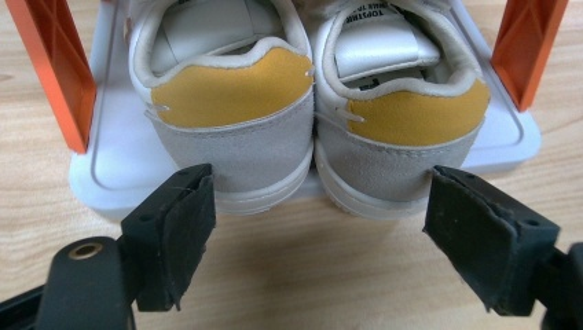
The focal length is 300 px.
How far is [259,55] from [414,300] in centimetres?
12.2

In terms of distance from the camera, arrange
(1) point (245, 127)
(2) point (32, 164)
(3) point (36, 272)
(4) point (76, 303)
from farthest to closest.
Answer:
(2) point (32, 164) > (3) point (36, 272) > (1) point (245, 127) > (4) point (76, 303)

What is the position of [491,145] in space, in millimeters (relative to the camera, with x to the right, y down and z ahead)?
(108, -10, 158)

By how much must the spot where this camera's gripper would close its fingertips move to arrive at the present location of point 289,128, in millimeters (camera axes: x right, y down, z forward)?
(-11, -17, -28)

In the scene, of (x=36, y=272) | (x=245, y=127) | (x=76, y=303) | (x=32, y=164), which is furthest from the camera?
(x=32, y=164)

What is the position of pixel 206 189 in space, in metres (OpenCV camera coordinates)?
(-0.023, 0.007, 0.081)

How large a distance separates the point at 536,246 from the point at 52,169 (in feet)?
0.619

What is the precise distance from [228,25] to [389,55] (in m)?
0.050

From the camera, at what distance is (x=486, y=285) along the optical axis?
0.230 ft

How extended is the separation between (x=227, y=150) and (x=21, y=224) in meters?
0.119

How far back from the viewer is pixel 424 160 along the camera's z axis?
86 mm

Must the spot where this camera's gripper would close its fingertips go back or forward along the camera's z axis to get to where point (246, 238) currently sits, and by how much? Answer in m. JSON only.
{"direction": "forward", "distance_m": 0.026}

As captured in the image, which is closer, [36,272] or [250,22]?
[250,22]

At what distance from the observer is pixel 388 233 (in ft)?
0.471

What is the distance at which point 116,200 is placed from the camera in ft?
0.429

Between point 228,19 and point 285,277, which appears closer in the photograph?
point 228,19

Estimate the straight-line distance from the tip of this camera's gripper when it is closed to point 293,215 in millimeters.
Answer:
38

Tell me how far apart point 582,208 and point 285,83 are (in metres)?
0.181

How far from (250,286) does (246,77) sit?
3.72 inches

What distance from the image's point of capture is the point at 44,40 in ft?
0.392

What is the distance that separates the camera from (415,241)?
143mm

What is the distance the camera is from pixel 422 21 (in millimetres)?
91

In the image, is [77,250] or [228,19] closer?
[77,250]

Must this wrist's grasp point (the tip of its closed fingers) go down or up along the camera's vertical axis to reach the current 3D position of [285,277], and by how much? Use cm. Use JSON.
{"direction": "down", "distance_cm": 4.3}

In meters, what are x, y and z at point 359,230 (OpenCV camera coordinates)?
(0.033, 0.032, 0.144)

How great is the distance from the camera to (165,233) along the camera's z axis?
0.209 ft

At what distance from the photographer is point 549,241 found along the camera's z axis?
61 mm
